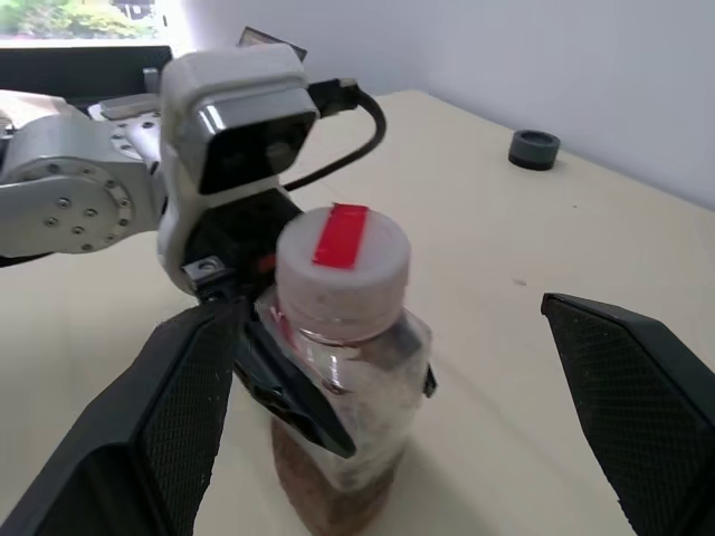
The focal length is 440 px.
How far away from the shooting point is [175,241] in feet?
0.63

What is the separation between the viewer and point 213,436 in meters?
0.08

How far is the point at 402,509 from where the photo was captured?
0.760 ft

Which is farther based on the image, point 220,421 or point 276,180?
point 276,180

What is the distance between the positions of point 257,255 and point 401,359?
7.6 cm

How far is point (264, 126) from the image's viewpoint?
150 millimetres

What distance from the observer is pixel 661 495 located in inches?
2.55

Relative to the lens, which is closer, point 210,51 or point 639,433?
point 639,433

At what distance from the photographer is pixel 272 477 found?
23.9cm

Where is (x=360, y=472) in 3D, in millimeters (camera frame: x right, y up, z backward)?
(2, -79, -172)

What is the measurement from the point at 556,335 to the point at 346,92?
130mm

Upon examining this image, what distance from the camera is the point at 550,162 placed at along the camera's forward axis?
1.991ft

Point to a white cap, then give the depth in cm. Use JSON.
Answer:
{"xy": [341, 259], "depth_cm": 12.7}

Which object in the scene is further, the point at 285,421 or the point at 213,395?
the point at 285,421

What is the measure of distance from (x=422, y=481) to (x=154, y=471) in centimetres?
21.6

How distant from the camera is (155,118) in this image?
23.9cm

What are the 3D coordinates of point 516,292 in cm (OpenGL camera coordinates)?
(14.3, -2.0, -39.1)

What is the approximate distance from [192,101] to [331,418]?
11.1cm
